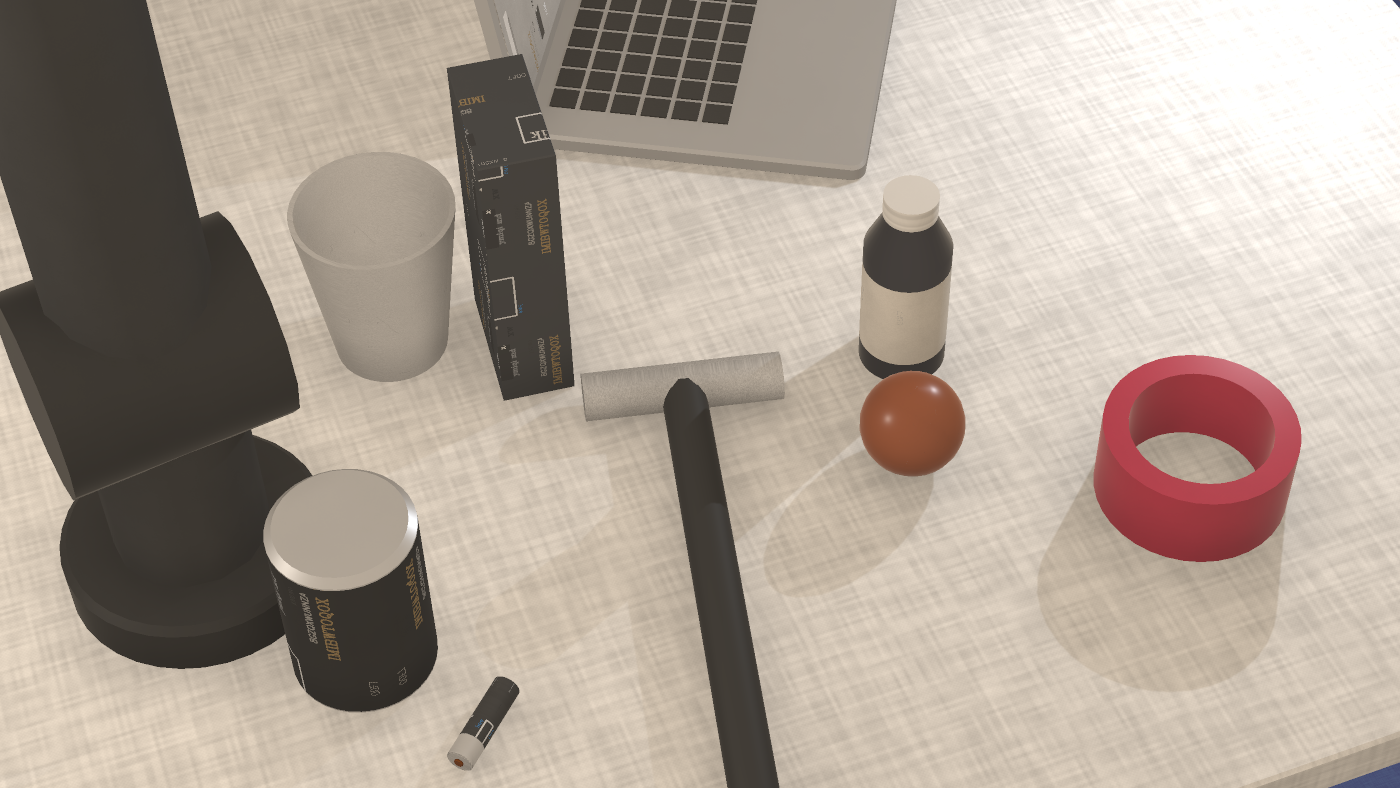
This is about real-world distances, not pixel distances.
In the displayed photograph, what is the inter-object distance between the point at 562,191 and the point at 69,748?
457 millimetres

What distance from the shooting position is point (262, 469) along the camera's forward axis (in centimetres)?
132.2

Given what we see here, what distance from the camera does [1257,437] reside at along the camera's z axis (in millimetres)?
1341

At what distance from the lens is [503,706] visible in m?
1.248

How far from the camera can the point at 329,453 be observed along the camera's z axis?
1.374 metres

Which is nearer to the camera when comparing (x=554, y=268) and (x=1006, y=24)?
(x=554, y=268)

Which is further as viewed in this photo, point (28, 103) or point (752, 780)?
point (752, 780)

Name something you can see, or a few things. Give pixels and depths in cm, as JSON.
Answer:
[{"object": "box", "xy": [513, 224], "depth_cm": 129.8}]

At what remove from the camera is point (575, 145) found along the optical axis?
1.524 metres

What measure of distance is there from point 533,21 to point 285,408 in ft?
1.385

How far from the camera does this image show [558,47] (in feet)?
5.172

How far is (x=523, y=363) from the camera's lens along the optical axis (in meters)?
1.378

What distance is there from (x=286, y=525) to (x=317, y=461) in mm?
172

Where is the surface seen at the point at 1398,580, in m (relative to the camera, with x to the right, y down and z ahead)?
(0.363, 0.097, 1.305)

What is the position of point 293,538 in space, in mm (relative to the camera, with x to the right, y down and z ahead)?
(-194, 69, 1195)

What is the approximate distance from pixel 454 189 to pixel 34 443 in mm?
295

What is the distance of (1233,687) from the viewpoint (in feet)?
4.141

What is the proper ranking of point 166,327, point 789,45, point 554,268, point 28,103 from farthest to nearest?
1. point 789,45
2. point 554,268
3. point 166,327
4. point 28,103
